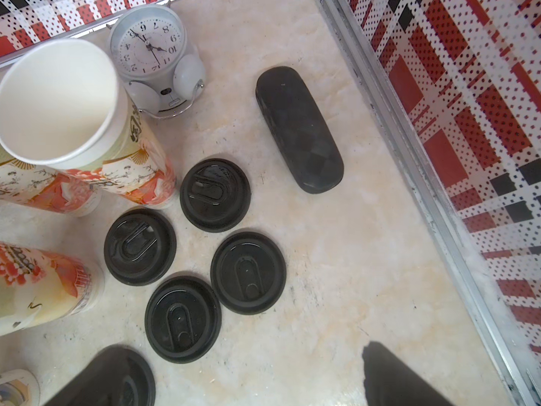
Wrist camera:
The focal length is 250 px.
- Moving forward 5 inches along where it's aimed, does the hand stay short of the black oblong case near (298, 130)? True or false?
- True.
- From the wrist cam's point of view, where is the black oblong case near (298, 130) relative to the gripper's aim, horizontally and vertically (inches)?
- 2.5 inches right, then 1.8 inches up.
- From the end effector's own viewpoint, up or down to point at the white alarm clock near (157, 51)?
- Up.
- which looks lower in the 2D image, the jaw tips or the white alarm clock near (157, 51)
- The jaw tips.
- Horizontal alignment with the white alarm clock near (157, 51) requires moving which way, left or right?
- Left.
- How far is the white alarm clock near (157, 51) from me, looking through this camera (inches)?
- 12.9 inches.
